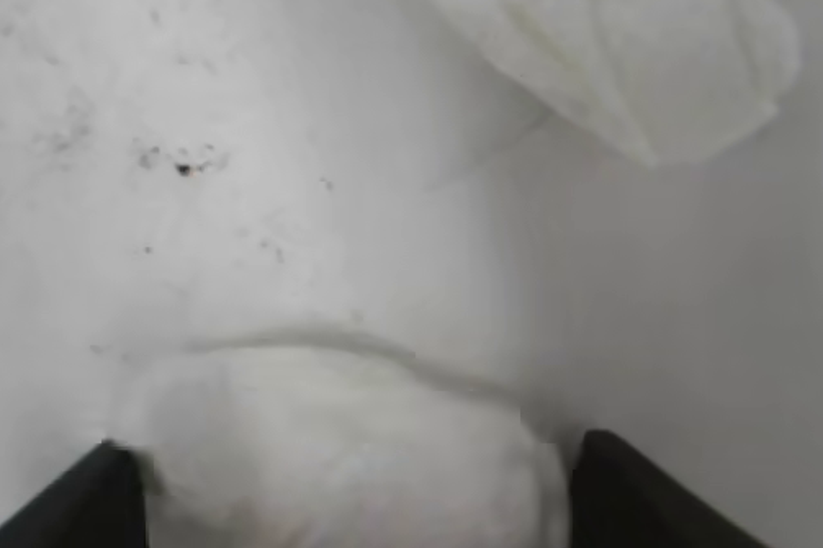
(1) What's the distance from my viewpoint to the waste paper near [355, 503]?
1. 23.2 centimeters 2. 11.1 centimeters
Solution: 2
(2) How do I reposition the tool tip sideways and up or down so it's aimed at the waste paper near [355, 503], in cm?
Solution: Left by 0.1 centimeters, then up by 0.6 centimeters.
